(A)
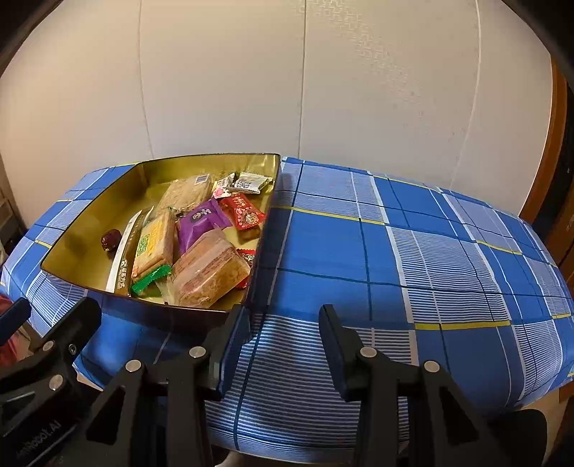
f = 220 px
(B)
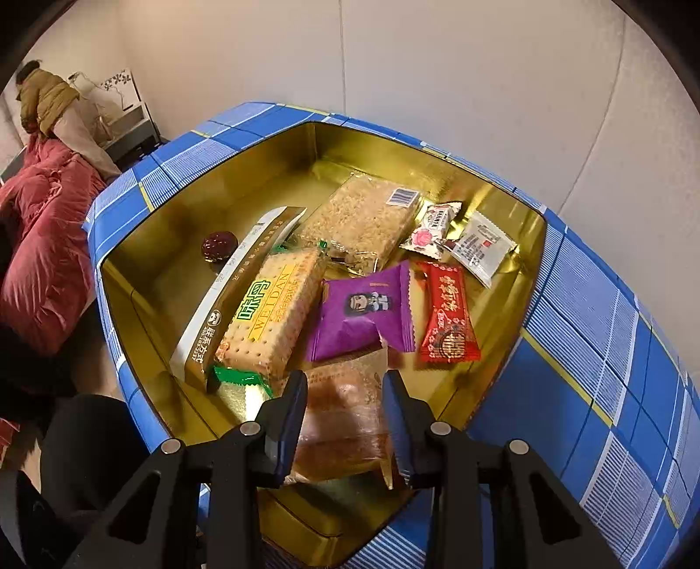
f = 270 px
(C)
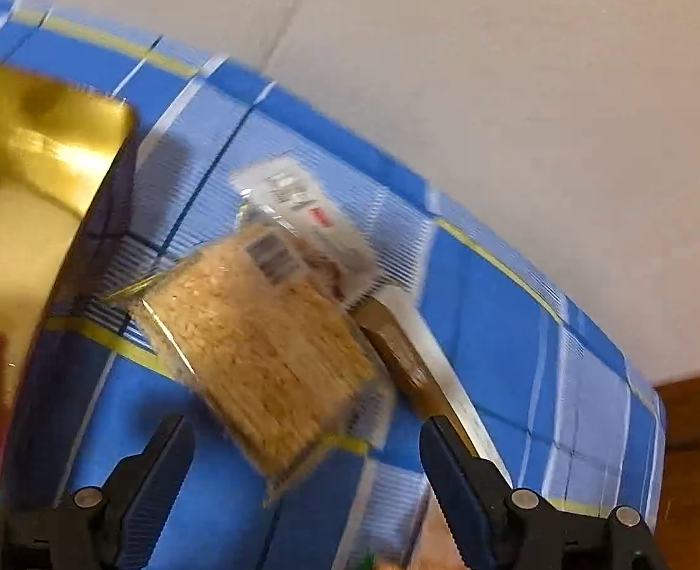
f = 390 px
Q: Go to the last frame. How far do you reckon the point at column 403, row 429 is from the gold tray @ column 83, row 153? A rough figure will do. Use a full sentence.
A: In the real scene, the point at column 403, row 429 and the gold tray @ column 83, row 153 are separated by 215 mm, point to point.
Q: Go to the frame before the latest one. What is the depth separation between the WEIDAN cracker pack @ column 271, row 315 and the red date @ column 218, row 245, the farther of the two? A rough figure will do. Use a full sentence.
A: The distance from the camera to the red date @ column 218, row 245 exceeds that to the WEIDAN cracker pack @ column 271, row 315 by 49 mm.
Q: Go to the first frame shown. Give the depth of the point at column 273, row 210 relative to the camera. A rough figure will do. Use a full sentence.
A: Relative to the camera, the point at column 273, row 210 sits at a depth of 303 mm.
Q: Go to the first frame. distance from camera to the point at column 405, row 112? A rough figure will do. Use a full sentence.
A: The point at column 405, row 112 has a depth from the camera of 360 mm.
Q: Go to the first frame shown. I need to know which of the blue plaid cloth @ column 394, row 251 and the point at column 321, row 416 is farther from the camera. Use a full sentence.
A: In terms of distance to the camera, between the blue plaid cloth @ column 394, row 251 and the point at column 321, row 416 the larger belongs to the blue plaid cloth @ column 394, row 251.
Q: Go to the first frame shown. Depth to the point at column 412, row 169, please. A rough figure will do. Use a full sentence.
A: The range from the camera to the point at column 412, row 169 is 446 mm.
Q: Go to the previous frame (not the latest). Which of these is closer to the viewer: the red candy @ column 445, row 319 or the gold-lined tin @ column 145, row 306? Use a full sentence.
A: In the comparison between the red candy @ column 445, row 319 and the gold-lined tin @ column 145, row 306, the closer to the camera is the red candy.
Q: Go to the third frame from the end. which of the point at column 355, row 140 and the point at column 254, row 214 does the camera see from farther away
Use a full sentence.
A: Between the point at column 355, row 140 and the point at column 254, row 214, the object deeper in the scene is the point at column 355, row 140.
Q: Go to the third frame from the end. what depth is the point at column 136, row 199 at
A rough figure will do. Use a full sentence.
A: The depth at the point at column 136, row 199 is 330 mm.
